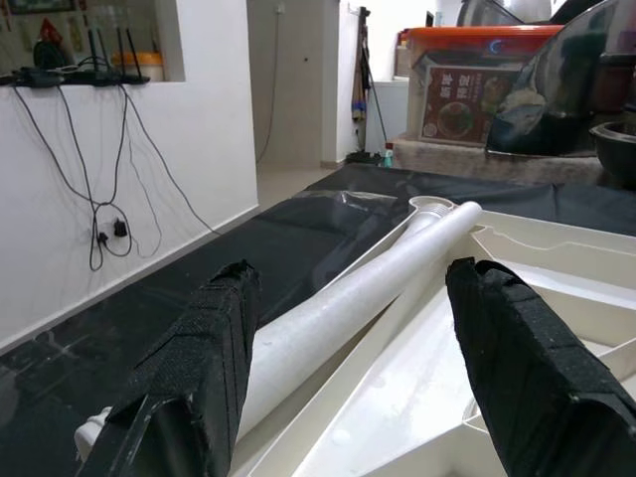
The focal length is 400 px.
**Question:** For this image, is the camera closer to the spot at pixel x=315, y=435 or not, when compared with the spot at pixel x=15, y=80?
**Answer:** yes

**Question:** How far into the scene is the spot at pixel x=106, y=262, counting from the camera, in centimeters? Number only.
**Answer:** 146.6

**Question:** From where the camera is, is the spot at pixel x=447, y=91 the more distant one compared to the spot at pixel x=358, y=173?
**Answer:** yes

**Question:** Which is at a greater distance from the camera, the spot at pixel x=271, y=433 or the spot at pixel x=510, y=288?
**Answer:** spot at pixel x=271, y=433

